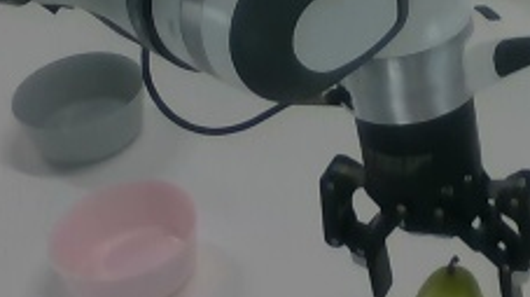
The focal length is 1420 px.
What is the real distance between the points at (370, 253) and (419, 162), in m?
0.114
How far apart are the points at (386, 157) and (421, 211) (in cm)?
6.4
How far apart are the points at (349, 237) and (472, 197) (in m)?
0.105
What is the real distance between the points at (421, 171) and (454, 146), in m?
0.025
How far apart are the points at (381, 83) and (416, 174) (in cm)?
7.0
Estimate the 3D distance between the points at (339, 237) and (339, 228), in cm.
0.8
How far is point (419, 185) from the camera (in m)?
0.859
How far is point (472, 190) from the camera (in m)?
0.879
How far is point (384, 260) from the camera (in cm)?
96.0
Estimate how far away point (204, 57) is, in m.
0.752
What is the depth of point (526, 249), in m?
0.886
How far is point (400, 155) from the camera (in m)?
0.851
